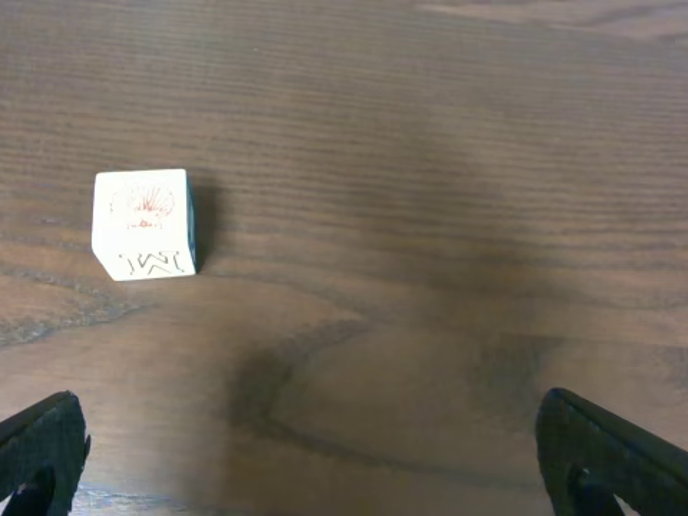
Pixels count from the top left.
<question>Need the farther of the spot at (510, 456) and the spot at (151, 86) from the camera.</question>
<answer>the spot at (151, 86)</answer>
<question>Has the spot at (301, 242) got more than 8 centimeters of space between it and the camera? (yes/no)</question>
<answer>yes</answer>
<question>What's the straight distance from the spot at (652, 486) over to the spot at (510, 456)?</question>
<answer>11.0 centimeters</answer>
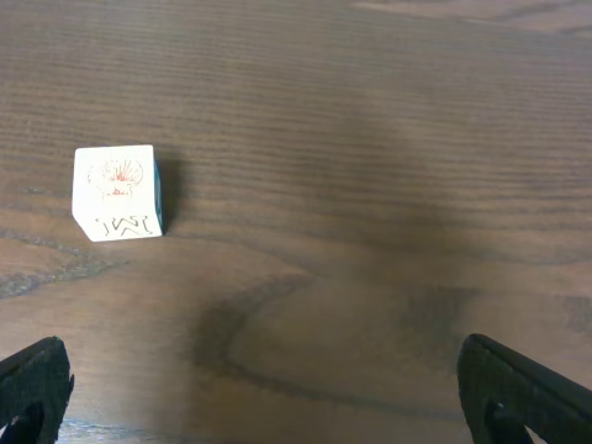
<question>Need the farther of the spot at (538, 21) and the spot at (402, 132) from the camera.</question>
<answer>the spot at (538, 21)</answer>
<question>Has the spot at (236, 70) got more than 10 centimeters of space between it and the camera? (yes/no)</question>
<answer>yes</answer>
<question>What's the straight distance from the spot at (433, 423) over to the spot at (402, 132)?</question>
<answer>13.9 centimeters</answer>
